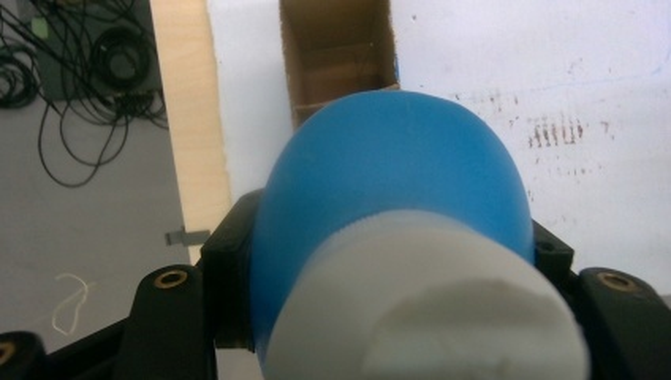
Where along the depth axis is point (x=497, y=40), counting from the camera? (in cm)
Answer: 45.0 centimetres
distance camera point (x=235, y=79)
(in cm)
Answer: 46.3 centimetres
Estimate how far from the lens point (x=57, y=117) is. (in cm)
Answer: 106.2 centimetres
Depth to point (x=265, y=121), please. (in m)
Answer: 0.465 metres
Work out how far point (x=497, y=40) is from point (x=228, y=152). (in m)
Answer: 0.390 metres
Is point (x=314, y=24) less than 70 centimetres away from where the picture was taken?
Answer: yes
